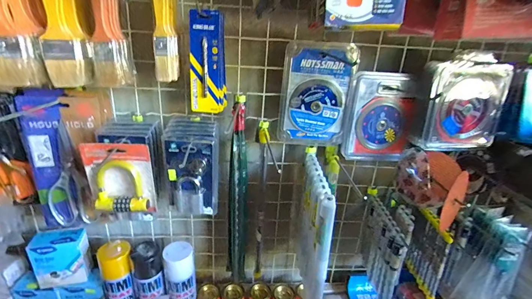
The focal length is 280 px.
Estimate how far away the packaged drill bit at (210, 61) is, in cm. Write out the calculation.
Edges: (205, 9), (209, 113)
Physical span ~ 18.2 cm
Apparent span = sqrt((209 - 205)**2 + (113 - 9)**2) = 104 px
Distance = focal length * physical span / apparent span = 280 * 18.2 / 104 = 49.0 cm
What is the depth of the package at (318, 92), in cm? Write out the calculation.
Edges: (319, 41), (319, 145)
Physical span ~ 20.0 cm
Apparent span = 145 - 41 = 104 px
Distance = focal length * physical span / apparent span = 280 * 20.0 / 104 = 53.8 cm
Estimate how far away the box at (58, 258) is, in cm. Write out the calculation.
Edges: (29, 261), (90, 251)
Physical span ~ 13.6 cm
Apparent span = sqrt((90 - 29)**2 + (261 - 251)**2) = 62 px
Distance = focal length * physical span / apparent span = 280 * 13.6 / 62 = 61.4 cm
